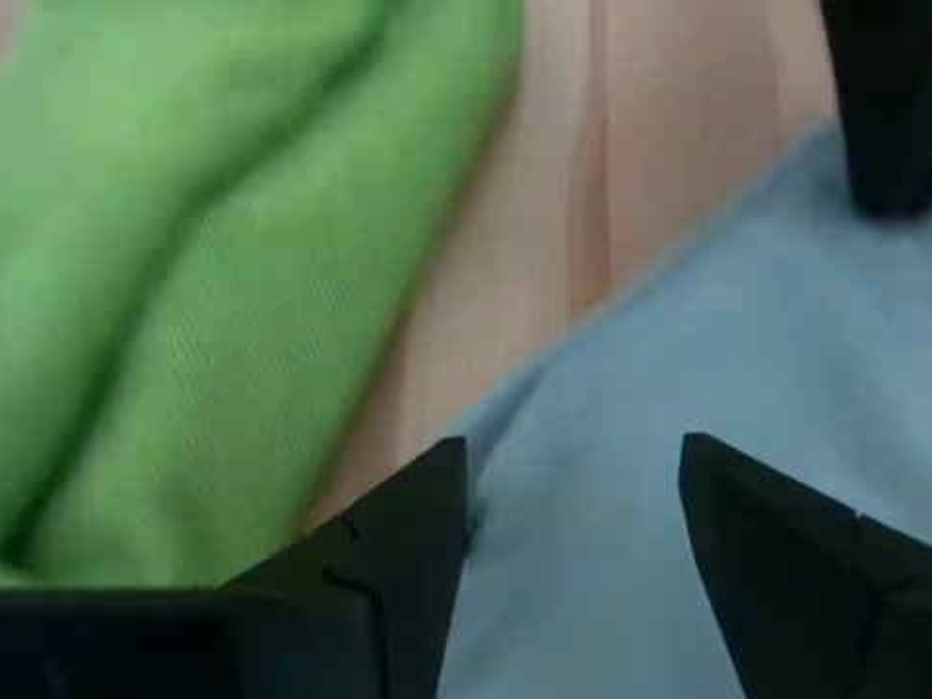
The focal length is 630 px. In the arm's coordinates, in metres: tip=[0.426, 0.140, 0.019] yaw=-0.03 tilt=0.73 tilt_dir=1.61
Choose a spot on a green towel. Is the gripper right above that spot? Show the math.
Green towel: pixel (179, 253)
Going straight down, the gripper lands at: (567, 485)
Gap right in the image ≈ -0.080 m
Gap up in the image ≈ 0.044 m
Image right, in the arm's axes = (cos(yaw), sin(yaw)) = (cos(-0.03), sin(-0.03)) = (1.000, -0.030)
Image up, in the arm's axes = (-sin(yaw), cos(yaw)) = (0.030, 1.000)
Move = gap right * image right + gap up * image up = -0.080 * (1.000, -0.030) + 0.044 * (0.030, 1.000) = (-0.079, 0.046) m
Target = tip + move = (0.426, 0.140) + (-0.079, 0.046) = (0.347, 0.186) m
Length of the move = sqrt((-0.079)^2 + 0.046^2) = 0.091 m
Lined up (within 0.02 m)? 0.091 >= 0.02, so no
